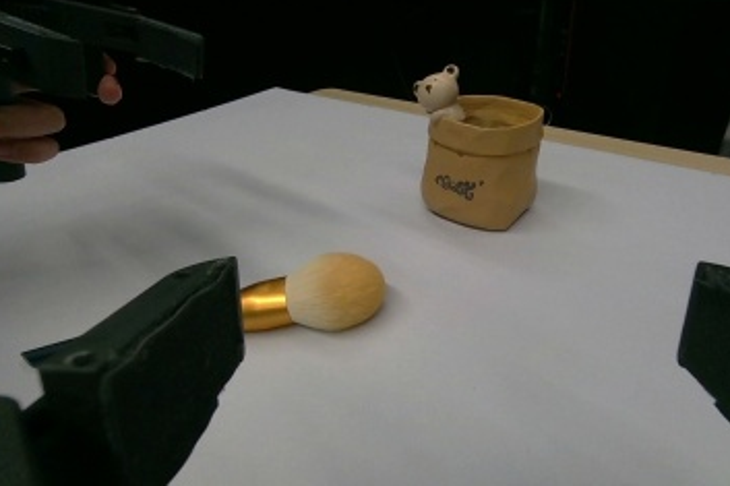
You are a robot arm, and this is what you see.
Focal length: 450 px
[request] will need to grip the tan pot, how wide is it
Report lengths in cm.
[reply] About 7.4cm
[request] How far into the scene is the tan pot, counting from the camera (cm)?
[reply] About 28.7cm
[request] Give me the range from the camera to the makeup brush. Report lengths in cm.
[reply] About 23.3cm
